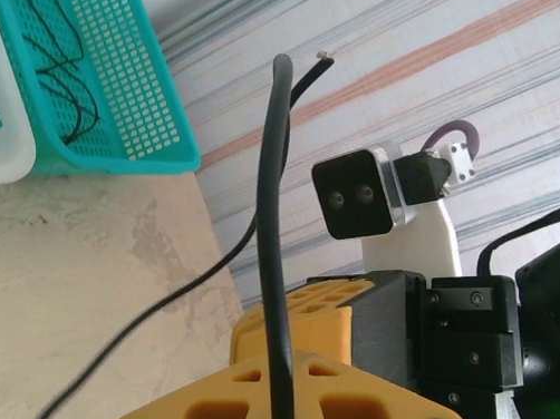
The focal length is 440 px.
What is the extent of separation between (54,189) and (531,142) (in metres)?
0.699

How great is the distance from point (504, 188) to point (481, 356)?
2.067 ft

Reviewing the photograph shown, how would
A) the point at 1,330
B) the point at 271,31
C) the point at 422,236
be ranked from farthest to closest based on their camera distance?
1. the point at 271,31
2. the point at 1,330
3. the point at 422,236

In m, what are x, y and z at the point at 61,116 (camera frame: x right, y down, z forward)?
(-0.270, -0.115, 0.534)

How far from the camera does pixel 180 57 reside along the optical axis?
0.885 metres

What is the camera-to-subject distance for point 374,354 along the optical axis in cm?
15.0

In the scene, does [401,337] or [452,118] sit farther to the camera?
[452,118]

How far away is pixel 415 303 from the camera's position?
179 millimetres

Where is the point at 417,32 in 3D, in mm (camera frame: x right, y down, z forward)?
(236, -303, 743)

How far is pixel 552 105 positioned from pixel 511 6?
0.174m

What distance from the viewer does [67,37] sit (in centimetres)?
60.0

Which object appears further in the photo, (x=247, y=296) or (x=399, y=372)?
(x=247, y=296)

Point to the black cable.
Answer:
[270, 225]

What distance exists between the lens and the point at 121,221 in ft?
1.865

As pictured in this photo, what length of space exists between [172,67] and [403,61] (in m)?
0.458

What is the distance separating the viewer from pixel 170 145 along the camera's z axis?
602mm

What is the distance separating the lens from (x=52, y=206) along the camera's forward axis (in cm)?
47.3

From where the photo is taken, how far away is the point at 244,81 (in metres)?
0.844
